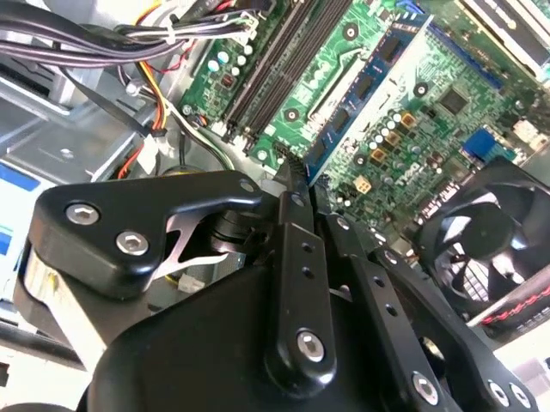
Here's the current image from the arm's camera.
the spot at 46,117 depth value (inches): 7.0
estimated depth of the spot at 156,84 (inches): 9.7
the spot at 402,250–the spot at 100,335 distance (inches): 11.6
